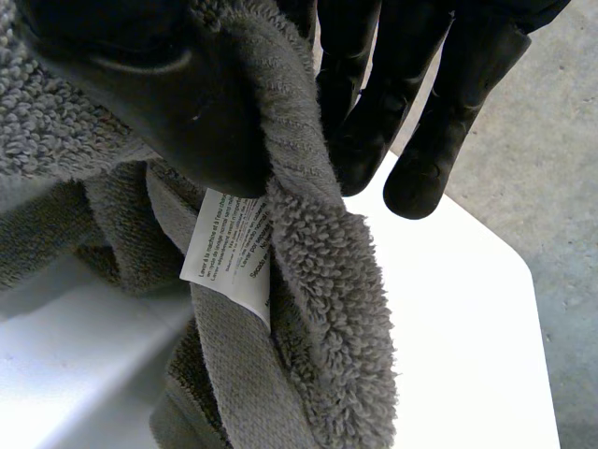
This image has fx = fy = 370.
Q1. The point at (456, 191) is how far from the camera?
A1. Its depth is about 25.8 in.

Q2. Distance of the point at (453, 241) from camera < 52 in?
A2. Yes.

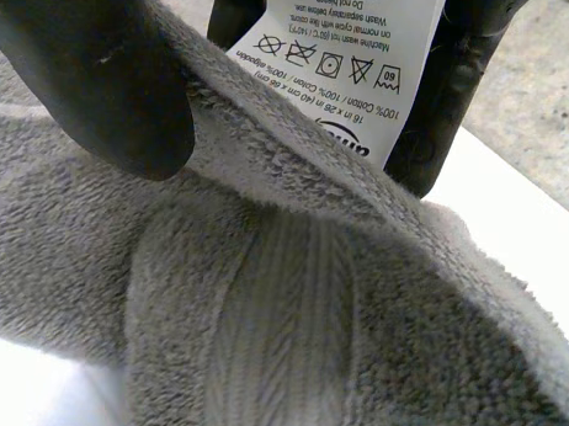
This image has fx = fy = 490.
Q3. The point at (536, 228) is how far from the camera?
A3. Its depth is about 19.2 in.

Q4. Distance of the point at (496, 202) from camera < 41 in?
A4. Yes.

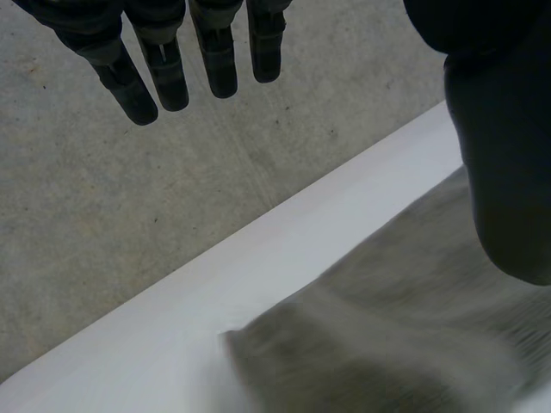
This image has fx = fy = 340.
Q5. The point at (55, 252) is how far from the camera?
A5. Its depth is about 22.0 in.

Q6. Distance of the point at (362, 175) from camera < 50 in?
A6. Yes.

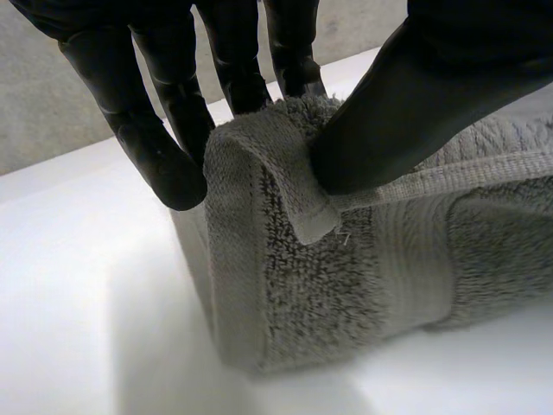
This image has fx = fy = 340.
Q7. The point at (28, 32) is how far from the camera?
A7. Its depth is about 20.3 in.

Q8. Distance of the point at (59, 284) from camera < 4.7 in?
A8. No.

